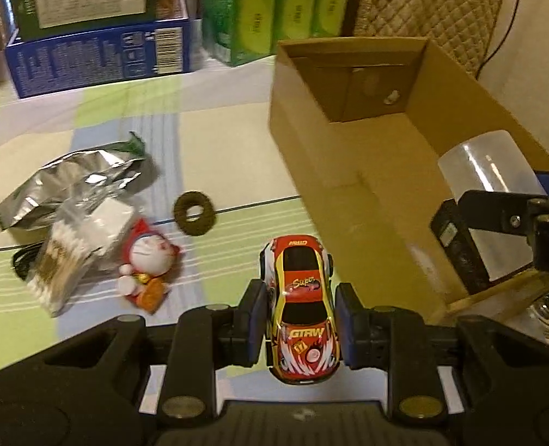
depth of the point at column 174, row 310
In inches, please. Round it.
14 inches.
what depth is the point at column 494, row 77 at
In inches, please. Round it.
34 inches.
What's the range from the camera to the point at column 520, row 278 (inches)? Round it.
9 inches.
